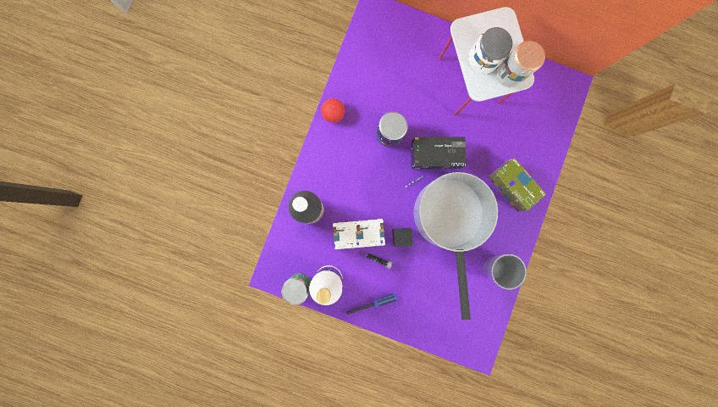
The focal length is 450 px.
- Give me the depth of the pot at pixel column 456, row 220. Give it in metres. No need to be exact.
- 1.2 metres
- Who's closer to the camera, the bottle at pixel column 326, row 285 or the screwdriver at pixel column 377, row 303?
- the bottle
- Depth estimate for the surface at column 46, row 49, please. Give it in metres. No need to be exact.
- 2.2 metres
